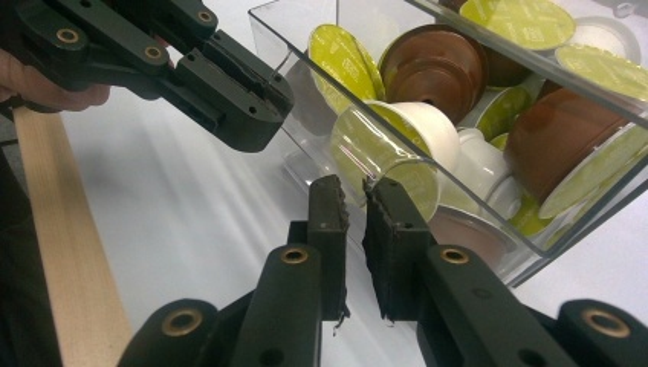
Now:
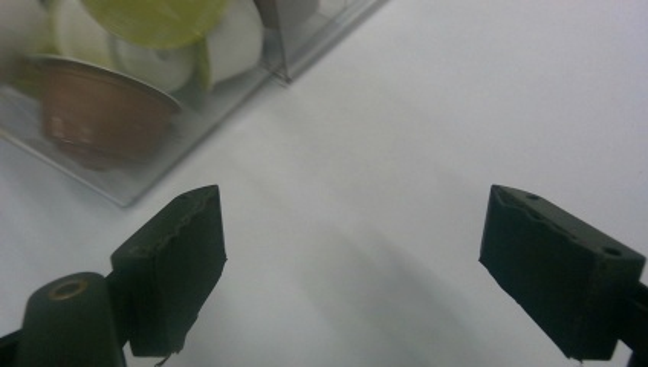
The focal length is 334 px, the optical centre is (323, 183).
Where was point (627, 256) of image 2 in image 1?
on the gripper
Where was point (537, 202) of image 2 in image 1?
on the gripper
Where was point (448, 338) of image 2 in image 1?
out of view
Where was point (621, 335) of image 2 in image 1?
on the gripper
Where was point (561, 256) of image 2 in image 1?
on the gripper
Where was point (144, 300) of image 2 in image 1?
on the gripper
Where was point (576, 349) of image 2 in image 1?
on the gripper
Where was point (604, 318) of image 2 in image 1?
on the gripper
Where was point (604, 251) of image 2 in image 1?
on the gripper
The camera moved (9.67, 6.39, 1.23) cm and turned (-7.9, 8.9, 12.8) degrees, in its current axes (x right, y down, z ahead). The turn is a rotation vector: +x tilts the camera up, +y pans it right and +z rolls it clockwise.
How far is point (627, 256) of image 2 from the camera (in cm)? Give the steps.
Match in image 1: it moves with the camera, so can't triangulate
Depth by eye ≈ 6.1 cm
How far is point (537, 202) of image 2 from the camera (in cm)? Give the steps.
Match in image 1: it moves with the camera, so can't triangulate
Depth by eye ≈ 8.0 cm
